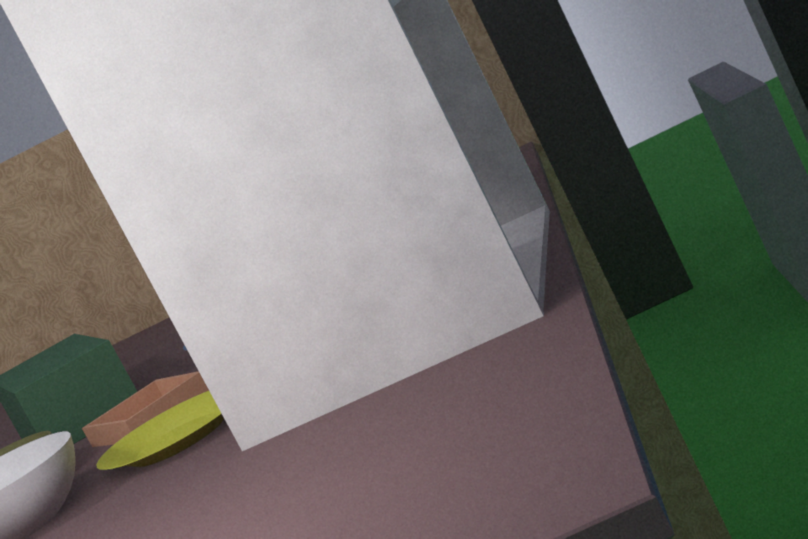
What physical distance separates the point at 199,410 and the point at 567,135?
93.55 inches

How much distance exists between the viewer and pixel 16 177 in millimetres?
2493

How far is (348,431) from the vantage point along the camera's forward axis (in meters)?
1.392

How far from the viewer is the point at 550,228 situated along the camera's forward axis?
1786 millimetres

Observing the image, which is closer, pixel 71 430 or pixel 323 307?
pixel 323 307

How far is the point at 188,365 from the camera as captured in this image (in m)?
2.061

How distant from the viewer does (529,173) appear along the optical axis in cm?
185.6

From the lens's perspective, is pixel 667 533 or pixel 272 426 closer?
pixel 667 533

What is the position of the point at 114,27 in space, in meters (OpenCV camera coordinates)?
(-0.255, -0.213, 1.420)

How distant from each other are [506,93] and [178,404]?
0.897 metres

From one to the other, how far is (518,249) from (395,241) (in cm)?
29.2

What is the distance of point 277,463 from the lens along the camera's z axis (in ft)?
4.610

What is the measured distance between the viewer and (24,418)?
1.949 m

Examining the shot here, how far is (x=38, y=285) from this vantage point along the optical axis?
2528 millimetres

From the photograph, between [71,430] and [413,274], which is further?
[71,430]

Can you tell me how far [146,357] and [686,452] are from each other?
873mm

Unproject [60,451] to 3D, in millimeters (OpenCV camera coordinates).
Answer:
(-339, 179, 1586)
